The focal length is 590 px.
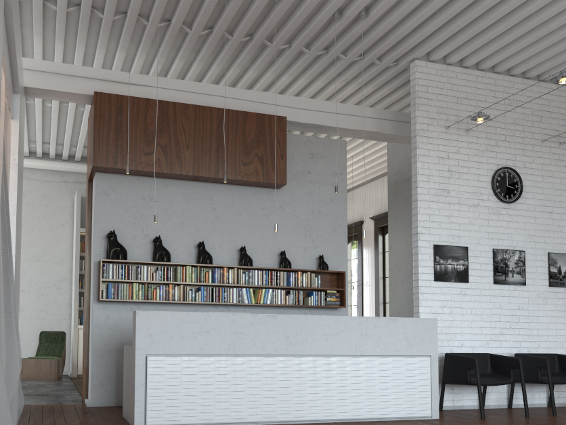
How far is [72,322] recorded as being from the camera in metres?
11.7

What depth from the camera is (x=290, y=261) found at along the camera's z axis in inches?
320

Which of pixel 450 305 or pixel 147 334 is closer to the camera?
pixel 147 334

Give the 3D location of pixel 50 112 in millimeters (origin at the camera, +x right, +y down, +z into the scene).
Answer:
(-3981, -1729, 10201)

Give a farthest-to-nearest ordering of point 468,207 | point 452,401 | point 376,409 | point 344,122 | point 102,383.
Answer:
point 344,122, point 468,207, point 452,401, point 102,383, point 376,409

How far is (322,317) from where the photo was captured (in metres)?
6.35

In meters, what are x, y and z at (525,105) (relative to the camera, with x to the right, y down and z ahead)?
(3.37, -1.45, 8.89)

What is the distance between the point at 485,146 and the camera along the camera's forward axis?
8.50 m

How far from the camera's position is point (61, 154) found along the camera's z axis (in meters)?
12.6

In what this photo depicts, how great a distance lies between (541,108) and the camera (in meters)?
9.00

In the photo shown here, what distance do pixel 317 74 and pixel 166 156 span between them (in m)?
2.75

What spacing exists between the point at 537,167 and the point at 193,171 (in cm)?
479

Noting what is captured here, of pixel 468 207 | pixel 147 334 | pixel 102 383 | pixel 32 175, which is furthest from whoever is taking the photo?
pixel 32 175

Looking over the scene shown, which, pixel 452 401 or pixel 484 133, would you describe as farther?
pixel 484 133

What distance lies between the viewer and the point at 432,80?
8.35m

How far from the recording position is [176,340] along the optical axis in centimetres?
569

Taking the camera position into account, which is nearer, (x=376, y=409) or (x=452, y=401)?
(x=376, y=409)

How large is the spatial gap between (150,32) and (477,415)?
6029mm

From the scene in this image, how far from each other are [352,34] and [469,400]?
481 centimetres

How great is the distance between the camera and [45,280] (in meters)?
11.9

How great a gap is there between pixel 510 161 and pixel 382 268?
5663 millimetres

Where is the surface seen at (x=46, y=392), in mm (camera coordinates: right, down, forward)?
(-3578, 2676, 8402)

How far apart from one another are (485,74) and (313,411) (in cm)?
532
